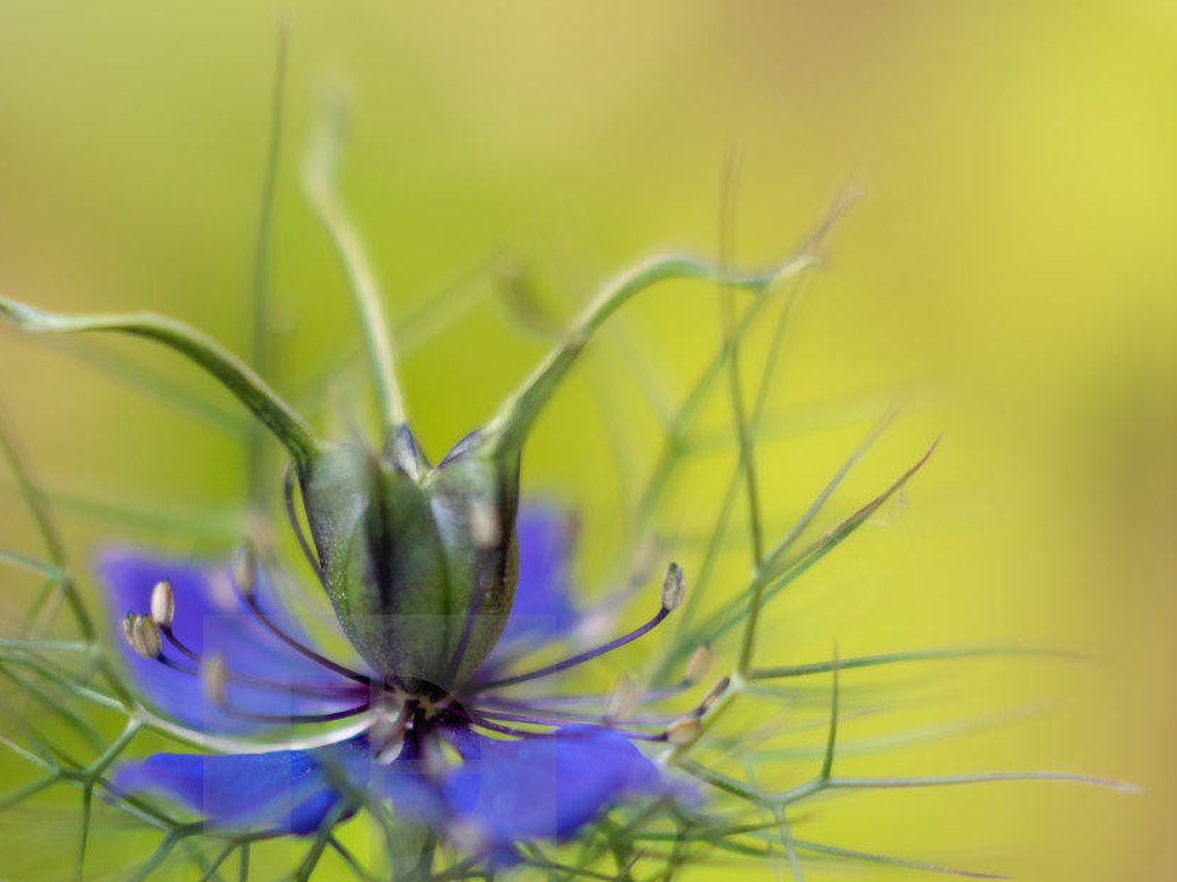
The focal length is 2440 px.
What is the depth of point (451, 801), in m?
0.132
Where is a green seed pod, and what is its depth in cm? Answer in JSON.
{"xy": [415, 558], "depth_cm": 13.1}
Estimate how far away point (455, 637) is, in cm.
13.4
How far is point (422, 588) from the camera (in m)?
0.131
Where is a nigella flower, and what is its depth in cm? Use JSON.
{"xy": [397, 614], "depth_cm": 13.3}
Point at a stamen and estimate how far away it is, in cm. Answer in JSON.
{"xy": [616, 642], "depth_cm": 13.9}
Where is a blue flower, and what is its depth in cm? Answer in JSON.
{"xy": [374, 715], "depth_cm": 14.1}
